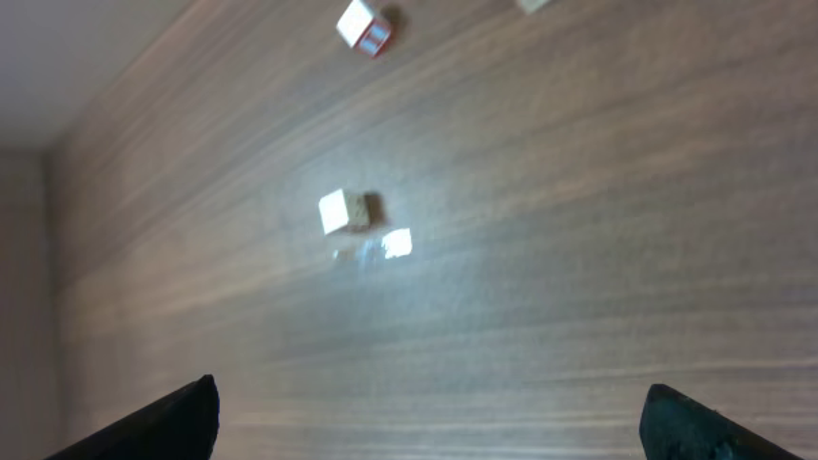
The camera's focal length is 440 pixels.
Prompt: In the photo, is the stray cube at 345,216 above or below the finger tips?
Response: above

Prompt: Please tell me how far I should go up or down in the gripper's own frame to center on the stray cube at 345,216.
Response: down 64 millimeters

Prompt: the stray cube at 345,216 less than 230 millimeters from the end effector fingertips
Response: no

